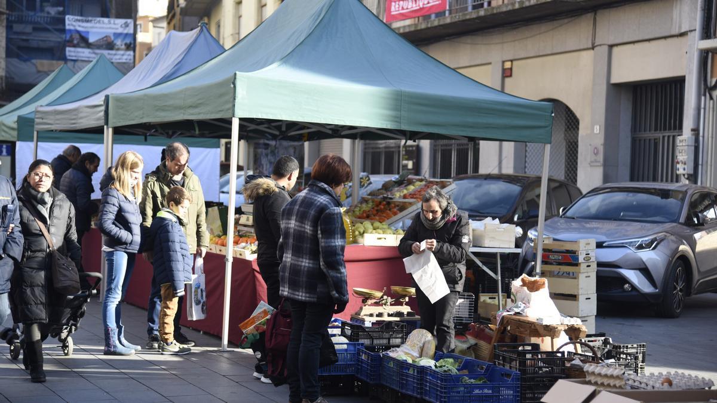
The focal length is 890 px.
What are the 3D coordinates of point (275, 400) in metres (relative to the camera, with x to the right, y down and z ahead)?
(-0.62, 1.50, 6.67)

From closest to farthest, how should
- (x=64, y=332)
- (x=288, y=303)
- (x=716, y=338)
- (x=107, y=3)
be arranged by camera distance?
1. (x=288, y=303)
2. (x=64, y=332)
3. (x=716, y=338)
4. (x=107, y=3)

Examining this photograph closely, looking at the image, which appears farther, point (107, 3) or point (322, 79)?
point (107, 3)

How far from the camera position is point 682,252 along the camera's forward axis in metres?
11.6

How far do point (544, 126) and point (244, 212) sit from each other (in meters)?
3.50

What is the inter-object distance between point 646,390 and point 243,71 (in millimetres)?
5985

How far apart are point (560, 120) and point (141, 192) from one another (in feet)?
47.6

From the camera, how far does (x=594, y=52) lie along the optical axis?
62.8 feet

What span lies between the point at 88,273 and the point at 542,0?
13.9m

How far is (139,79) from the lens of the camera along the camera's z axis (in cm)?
1400

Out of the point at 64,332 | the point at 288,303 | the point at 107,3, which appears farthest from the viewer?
the point at 107,3

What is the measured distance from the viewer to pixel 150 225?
8617mm

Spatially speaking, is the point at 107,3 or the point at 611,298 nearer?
the point at 611,298

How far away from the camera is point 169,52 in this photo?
15.0 m

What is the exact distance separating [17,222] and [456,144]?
18422mm

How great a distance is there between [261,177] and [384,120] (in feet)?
6.33

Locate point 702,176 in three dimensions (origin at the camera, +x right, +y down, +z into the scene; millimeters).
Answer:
(6538, -476, 16891)

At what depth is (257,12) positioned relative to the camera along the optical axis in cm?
3509

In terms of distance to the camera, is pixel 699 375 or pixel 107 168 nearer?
pixel 699 375

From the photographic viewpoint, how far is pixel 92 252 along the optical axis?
12.5 metres

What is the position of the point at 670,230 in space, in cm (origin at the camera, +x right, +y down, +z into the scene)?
(409, 38, 1165)

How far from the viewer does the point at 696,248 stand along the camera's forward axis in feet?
39.3

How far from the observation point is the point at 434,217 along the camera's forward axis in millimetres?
7551
